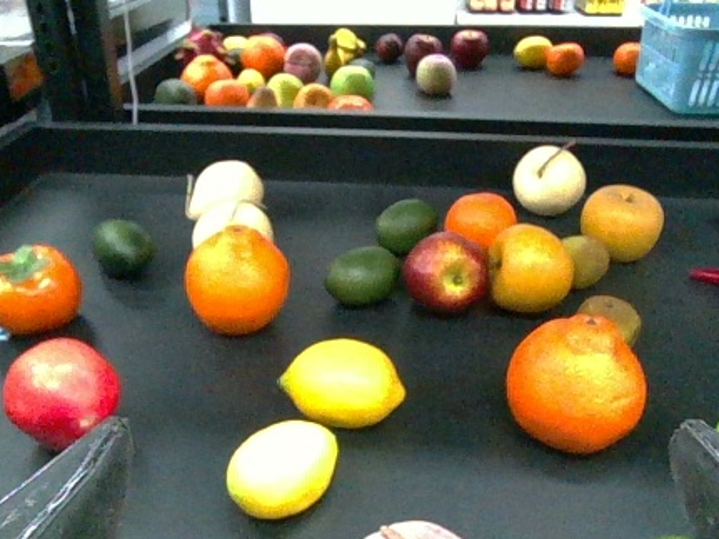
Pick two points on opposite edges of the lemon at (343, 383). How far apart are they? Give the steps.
Actual span: about 8.2 cm
Edge pixels: (311, 345), (377, 422)
Apparent span = sqrt((377 - 311)^2 + (422 - 345)^2) = 101 px
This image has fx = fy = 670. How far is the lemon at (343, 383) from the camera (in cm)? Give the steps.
Depth = focal length * actual span / apparent span = 670 * 8.2 / 101 = 54.4 cm
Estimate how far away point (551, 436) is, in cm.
48.3
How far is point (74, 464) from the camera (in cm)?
8.5
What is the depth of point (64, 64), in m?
1.05
